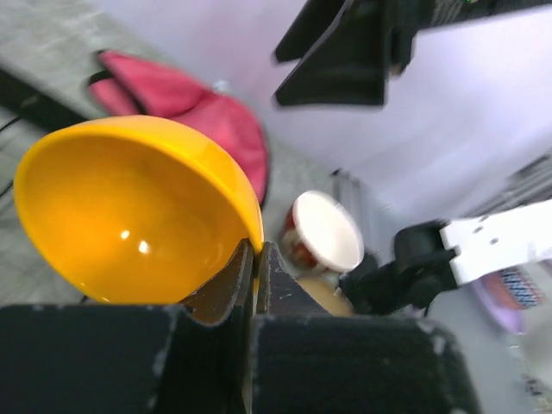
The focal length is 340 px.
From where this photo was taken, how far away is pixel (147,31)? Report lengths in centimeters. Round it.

~55 centimeters

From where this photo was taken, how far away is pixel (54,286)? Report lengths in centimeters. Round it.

~27 centimeters

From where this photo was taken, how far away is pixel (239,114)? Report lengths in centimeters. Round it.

~56 centimeters

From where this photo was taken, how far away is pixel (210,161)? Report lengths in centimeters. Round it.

~13 centimeters

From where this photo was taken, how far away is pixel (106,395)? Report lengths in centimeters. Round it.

~3 centimeters

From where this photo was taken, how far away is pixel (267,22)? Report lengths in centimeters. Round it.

~53 centimeters

